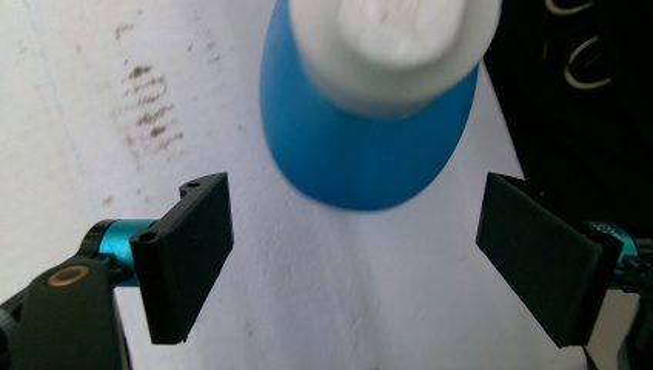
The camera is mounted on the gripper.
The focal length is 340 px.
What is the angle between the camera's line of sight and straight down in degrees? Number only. 2
